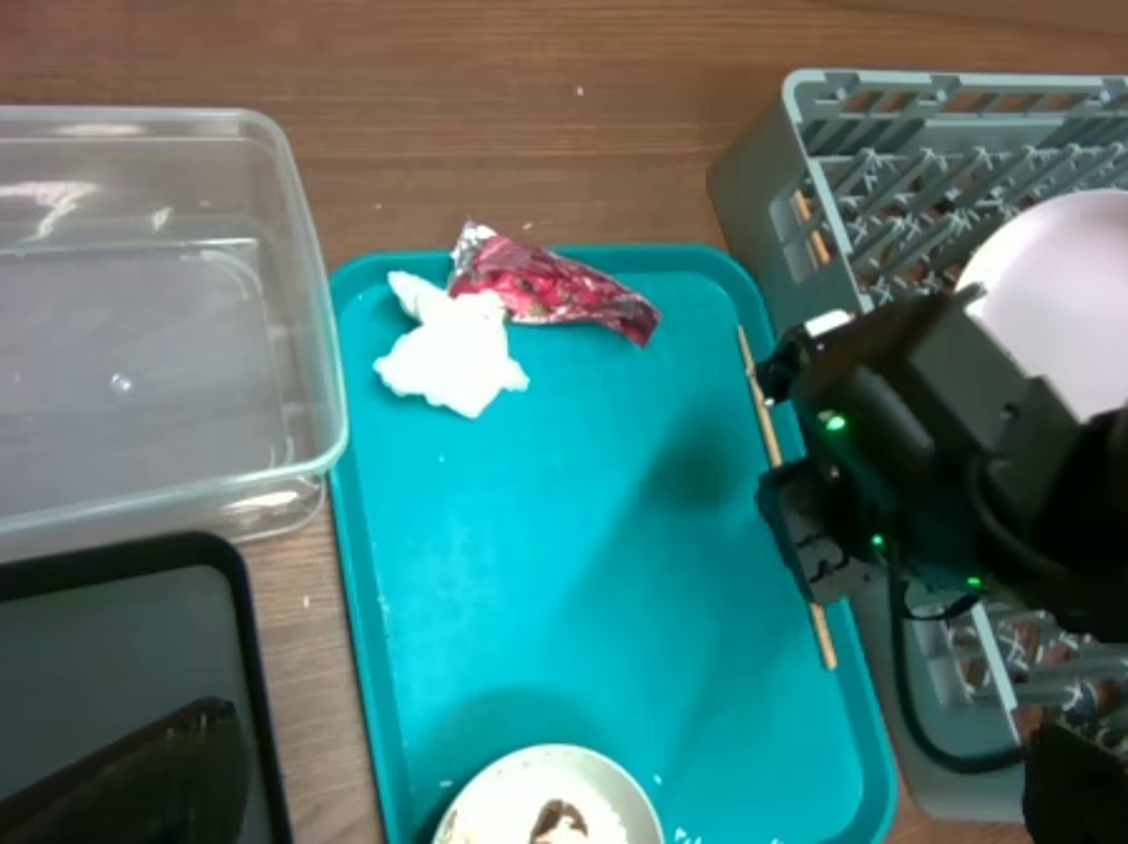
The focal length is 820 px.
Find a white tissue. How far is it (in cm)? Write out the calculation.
Position in the image: (450, 365)
Edge pixels: (441, 406), (466, 296)
Apparent size = sqrt((466 - 441)^2 + (406 - 296)^2) = 113 px
Actual size: about 6.6 cm
Depth = focal length * actual size / apparent size = 820 * 6.6 / 113 = 47.9 cm
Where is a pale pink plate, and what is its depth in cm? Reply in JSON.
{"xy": [1109, 310], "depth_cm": 54.1}
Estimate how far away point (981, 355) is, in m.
0.286
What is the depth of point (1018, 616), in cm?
58.3
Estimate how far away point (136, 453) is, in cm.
42.3
